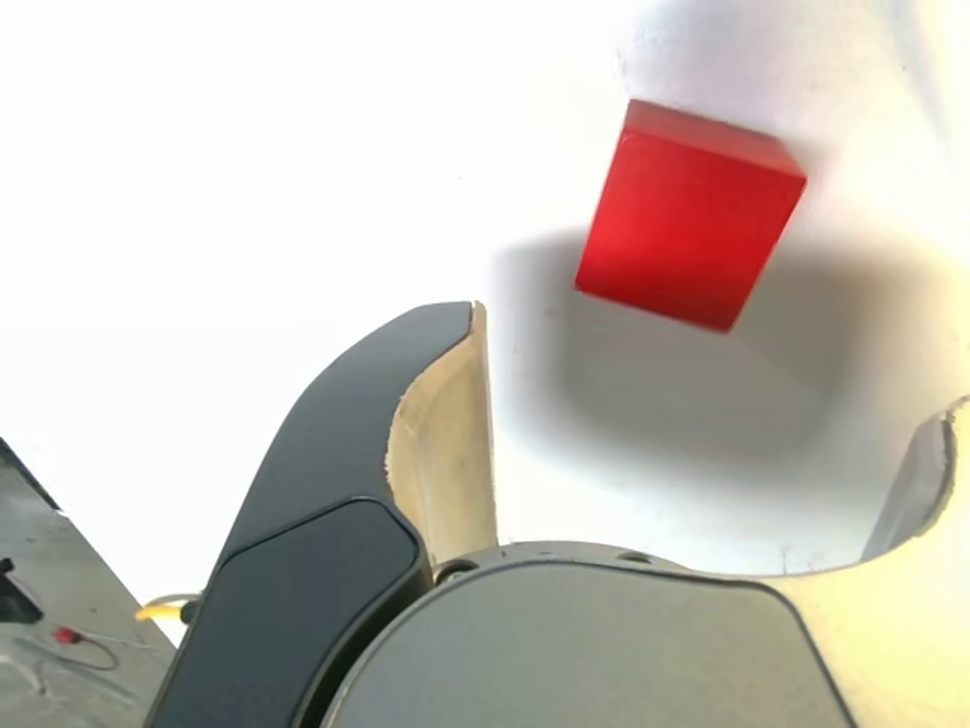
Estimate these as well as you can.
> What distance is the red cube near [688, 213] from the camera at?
Maybe 0.131m.
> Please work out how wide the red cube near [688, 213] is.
Around 0.040m across.
